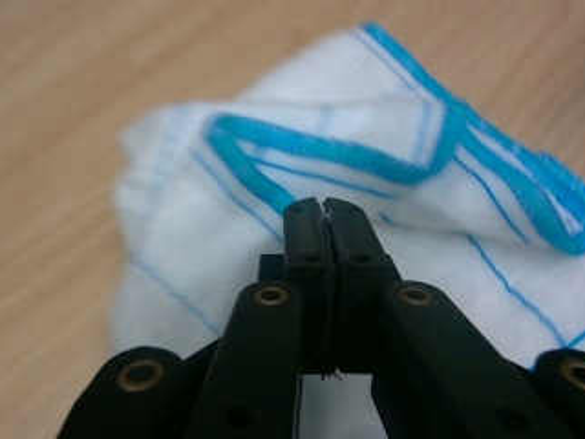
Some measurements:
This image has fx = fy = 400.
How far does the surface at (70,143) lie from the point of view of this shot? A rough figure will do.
0.19 metres, roughly.
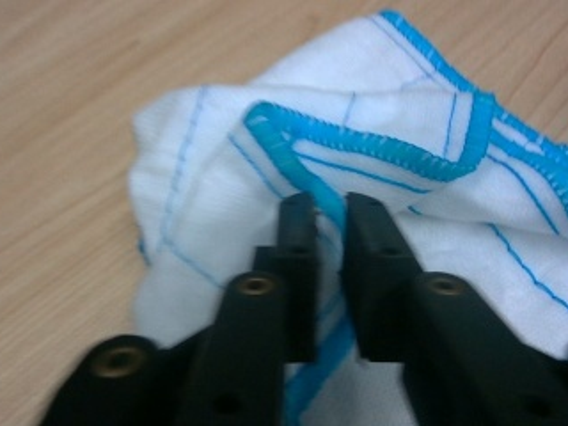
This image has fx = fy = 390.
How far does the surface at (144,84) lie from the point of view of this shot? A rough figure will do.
0.19 metres, roughly.
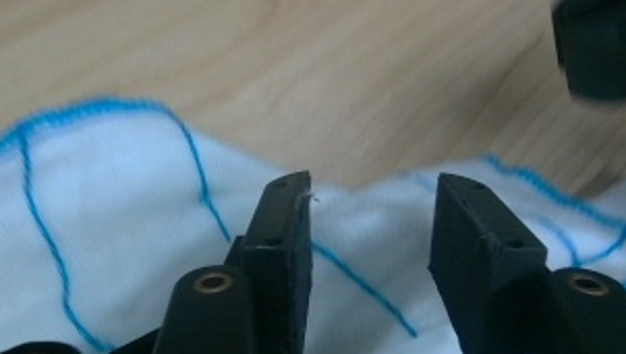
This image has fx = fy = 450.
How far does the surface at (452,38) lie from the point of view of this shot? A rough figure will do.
0.21 metres, roughly.
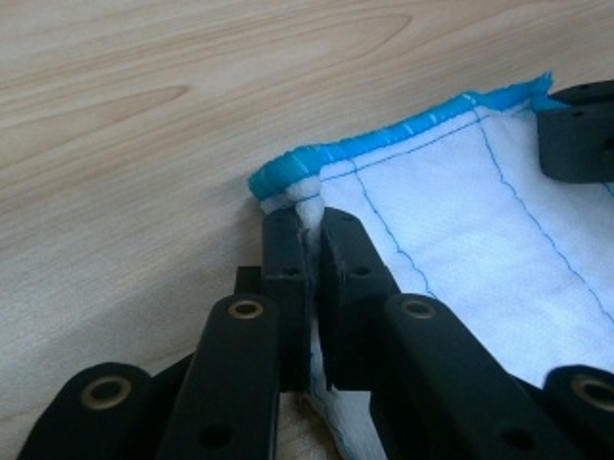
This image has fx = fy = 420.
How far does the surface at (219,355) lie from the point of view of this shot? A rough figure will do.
0.06 metres, roughly.
